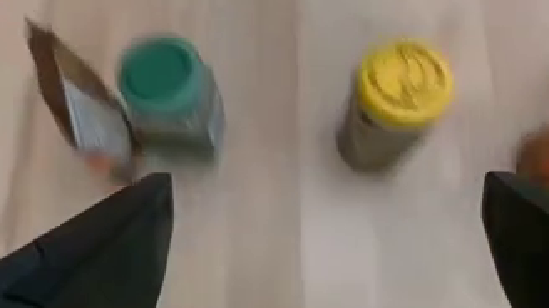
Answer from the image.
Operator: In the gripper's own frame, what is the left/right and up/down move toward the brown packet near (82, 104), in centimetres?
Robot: left by 11.3, down by 4.6
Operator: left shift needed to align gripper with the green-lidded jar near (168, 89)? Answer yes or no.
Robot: Yes
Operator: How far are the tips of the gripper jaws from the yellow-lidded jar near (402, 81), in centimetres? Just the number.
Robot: 17.4
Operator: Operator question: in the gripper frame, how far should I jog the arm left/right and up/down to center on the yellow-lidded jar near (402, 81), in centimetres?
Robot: right by 5.1, down by 3.1
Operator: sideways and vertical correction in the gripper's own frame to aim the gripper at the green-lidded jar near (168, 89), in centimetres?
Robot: left by 6.6, down by 3.5
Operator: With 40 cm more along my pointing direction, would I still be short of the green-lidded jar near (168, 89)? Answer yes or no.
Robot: No
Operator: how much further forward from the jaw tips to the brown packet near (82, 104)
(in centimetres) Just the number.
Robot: 16.9
